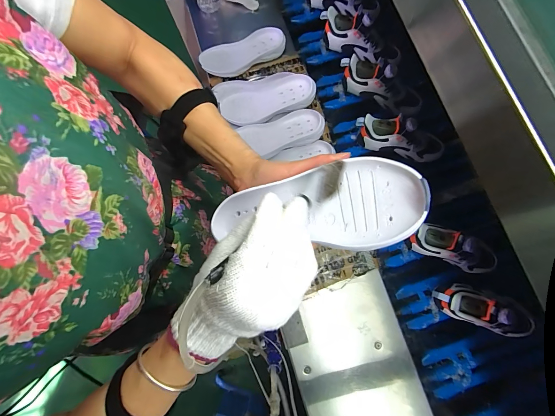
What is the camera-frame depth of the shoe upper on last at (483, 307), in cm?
56.2
